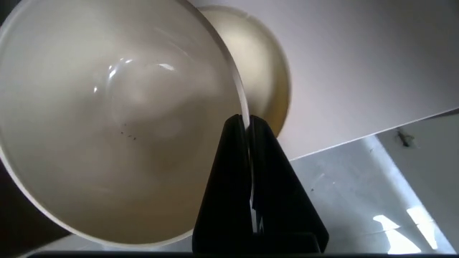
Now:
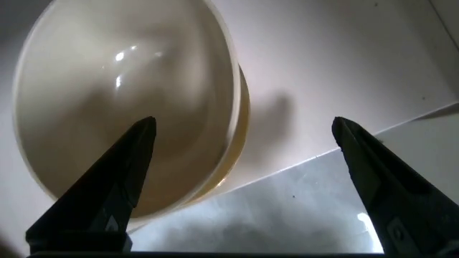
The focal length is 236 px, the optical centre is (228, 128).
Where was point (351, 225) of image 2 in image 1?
[371, 223]
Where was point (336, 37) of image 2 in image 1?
[374, 26]
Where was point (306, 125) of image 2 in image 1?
[338, 112]
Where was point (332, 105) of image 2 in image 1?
[366, 94]
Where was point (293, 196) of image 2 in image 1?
[312, 189]
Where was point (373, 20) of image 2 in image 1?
[415, 9]
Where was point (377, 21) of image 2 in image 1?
[420, 11]
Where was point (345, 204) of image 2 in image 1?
[365, 202]
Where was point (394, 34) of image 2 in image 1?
[437, 23]
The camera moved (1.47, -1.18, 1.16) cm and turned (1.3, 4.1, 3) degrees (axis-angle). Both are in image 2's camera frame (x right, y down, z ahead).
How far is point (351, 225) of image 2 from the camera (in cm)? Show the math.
Same point in image 1: (371, 223)
Lens distortion: small
Without the rotation = (371, 223) rotated by (-1.3, -4.1, -3) degrees = (355, 218)
Disparity in y = 218 - 225 = -7 px, too small to triangulate
Estimated depth ~ 56.3 cm
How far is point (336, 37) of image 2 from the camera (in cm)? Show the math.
Same point in image 1: (374, 26)
Lens distortion: small
Without the rotation = (374, 26) rotated by (-1.3, -4.1, -3) degrees = (345, 29)
Disparity in x = 345 - 336 = 9 px, too small to triangulate
Estimated depth ~ 20.9 cm
